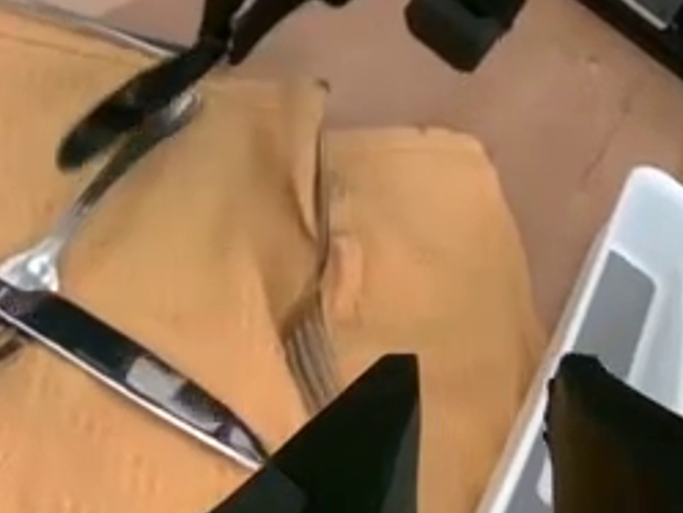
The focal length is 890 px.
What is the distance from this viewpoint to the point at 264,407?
327 mm

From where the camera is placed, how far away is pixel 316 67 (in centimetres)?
46.6

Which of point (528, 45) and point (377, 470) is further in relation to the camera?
point (528, 45)

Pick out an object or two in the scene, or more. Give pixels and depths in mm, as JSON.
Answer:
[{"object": "fork", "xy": [48, 256], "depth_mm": 329}, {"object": "knife", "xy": [83, 336], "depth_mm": 315}]

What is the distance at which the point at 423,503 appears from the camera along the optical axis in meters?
0.332

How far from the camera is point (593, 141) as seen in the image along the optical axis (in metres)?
0.531

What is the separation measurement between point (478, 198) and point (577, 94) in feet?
0.508

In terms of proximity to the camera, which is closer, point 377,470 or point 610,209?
point 377,470

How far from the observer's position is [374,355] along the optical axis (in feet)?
1.186

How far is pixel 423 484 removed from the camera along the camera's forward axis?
1.105ft

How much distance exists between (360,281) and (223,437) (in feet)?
0.326

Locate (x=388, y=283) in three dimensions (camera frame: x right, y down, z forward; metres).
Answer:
(0.021, 0.012, 0.388)

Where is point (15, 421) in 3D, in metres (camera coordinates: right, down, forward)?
(-0.105, 0.053, 0.289)

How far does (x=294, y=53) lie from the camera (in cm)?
46.7

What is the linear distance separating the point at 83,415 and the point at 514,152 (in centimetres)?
28.9

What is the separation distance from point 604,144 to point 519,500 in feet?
0.872

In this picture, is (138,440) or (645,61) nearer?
(138,440)

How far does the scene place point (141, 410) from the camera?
309 millimetres
